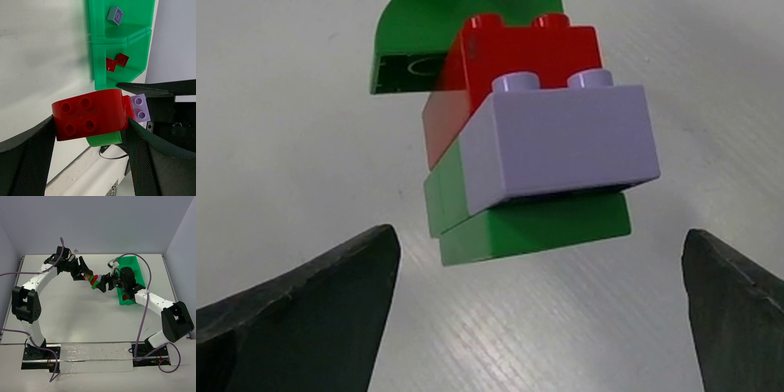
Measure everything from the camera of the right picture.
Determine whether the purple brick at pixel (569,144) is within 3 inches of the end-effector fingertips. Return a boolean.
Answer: true
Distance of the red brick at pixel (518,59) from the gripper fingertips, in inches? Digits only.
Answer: 1.9
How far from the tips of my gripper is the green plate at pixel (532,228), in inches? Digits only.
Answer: 1.3
